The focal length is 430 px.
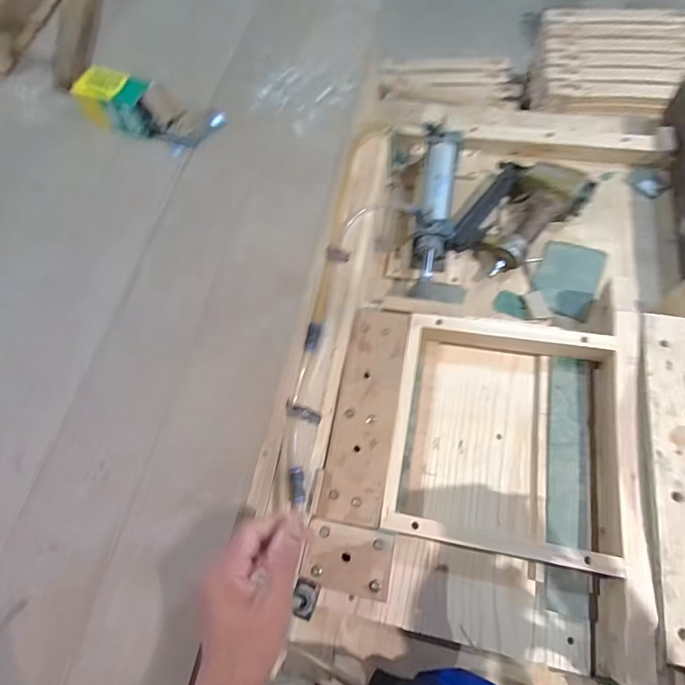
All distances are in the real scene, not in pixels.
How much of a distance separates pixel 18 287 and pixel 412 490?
644 mm

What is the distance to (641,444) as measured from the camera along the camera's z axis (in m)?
0.525

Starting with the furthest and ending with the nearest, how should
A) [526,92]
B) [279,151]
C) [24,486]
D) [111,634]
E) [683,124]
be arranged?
[526,92] > [683,124] > [279,151] > [24,486] > [111,634]

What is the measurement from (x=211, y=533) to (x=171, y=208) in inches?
17.40

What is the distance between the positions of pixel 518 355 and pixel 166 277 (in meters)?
0.506

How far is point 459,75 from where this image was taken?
1640 mm

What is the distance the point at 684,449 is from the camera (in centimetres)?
51.0

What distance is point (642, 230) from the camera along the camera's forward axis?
0.733 m

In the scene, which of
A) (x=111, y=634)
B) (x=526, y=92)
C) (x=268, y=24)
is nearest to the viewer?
(x=111, y=634)

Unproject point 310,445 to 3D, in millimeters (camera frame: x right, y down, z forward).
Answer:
(-41, 129, 543)

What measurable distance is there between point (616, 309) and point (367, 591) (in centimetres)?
47.9

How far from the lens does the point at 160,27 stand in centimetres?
76.4

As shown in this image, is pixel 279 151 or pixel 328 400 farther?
pixel 279 151

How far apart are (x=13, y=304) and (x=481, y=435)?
2.317ft

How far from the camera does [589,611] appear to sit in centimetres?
50.3

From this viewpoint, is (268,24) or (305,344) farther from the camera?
(268,24)

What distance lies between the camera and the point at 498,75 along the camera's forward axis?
5.353 feet

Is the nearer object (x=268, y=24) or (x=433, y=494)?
(x=433, y=494)

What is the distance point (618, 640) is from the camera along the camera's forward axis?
18.83 inches

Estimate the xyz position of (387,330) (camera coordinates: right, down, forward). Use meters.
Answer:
(0.063, -0.017, 0.607)

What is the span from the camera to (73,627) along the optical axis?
42.5cm

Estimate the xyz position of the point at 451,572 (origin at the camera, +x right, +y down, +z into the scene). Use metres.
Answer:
(0.135, 0.285, 0.537)

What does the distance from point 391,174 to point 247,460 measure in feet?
1.911
